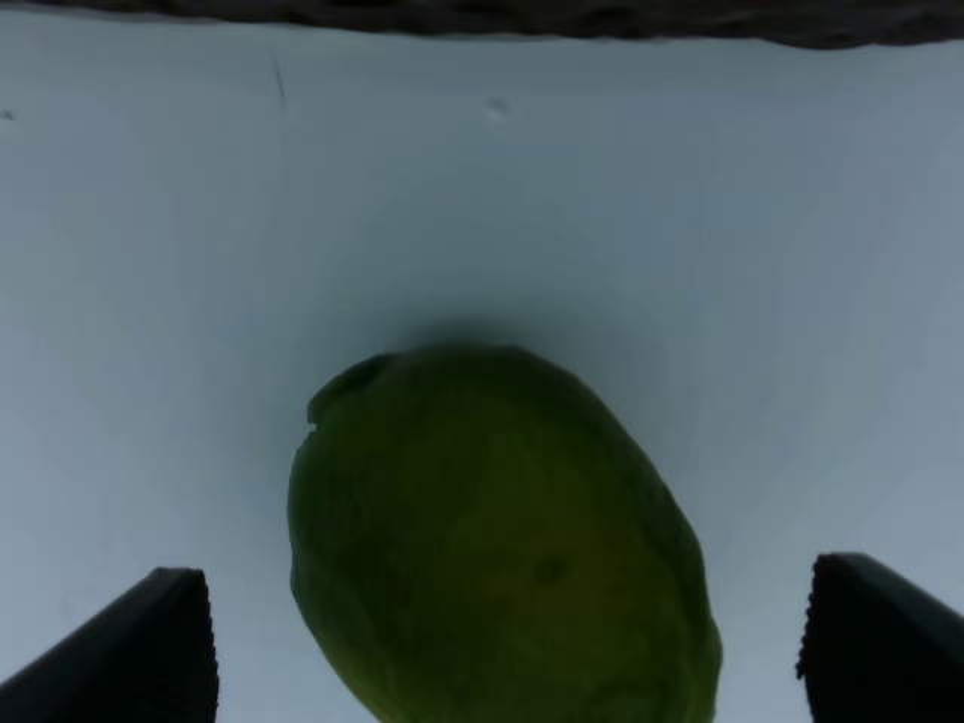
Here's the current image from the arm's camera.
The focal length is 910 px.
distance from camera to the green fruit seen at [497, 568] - 12 centimeters
